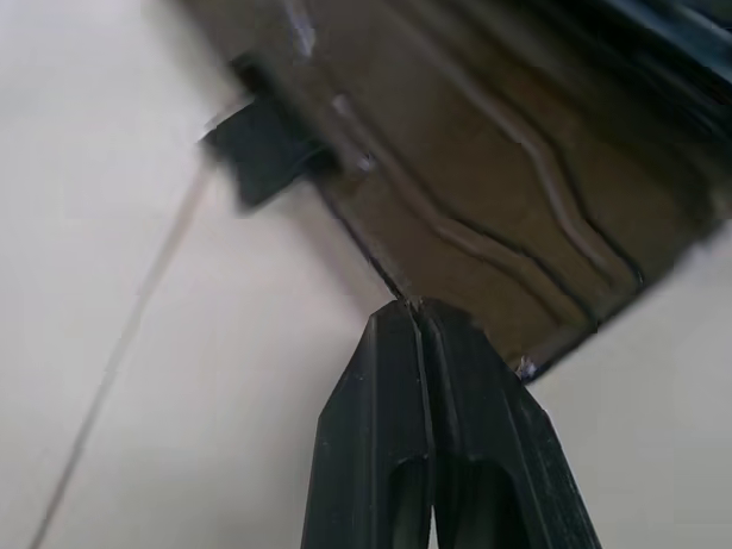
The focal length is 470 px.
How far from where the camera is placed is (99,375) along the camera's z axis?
0.475ft

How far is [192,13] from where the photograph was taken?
180mm

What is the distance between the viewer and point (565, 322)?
101mm

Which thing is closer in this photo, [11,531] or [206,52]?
[11,531]

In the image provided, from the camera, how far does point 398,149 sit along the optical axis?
5.15 inches

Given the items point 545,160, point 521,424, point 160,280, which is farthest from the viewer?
point 160,280

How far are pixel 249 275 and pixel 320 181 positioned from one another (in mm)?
35

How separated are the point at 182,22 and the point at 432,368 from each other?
0.179 metres

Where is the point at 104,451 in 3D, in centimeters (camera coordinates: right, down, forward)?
(-7.7, 5.2, 13.6)

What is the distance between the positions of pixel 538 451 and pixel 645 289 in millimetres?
57

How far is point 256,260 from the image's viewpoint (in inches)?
5.57

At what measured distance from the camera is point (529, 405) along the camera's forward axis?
66mm

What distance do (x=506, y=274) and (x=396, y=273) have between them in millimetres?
27

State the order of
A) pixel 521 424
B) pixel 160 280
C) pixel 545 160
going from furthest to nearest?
pixel 160 280
pixel 545 160
pixel 521 424

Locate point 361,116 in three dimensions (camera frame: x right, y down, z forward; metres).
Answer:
(-0.001, -0.047, 0.138)

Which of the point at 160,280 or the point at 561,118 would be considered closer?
the point at 561,118

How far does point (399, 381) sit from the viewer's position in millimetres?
67

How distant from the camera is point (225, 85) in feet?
0.547

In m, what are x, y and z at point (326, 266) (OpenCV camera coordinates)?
(-0.011, -0.002, 0.130)

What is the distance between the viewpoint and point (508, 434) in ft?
0.199

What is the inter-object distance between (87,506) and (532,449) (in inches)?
5.19
